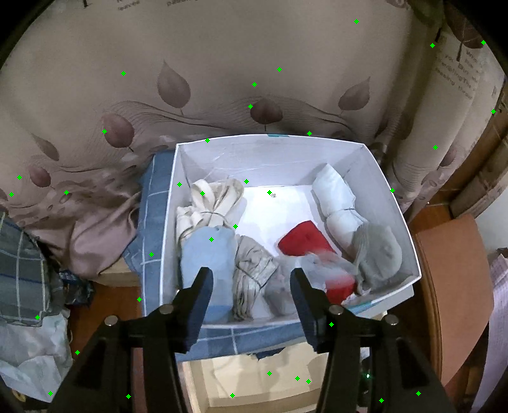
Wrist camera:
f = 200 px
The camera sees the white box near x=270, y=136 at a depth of twenty-five centimetres.
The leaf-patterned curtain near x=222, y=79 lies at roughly twenty-two centimetres from the camera.
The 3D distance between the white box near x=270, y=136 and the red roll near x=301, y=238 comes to fifteen centimetres.
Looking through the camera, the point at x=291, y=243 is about twenty-six centimetres away.
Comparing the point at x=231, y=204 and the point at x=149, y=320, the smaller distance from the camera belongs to the point at x=149, y=320.
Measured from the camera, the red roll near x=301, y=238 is twenty-six centimetres away.
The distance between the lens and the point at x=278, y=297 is twenty-two centimetres.
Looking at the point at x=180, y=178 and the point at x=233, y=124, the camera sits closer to the point at x=180, y=178.
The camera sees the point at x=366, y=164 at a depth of twenty-seven centimetres.
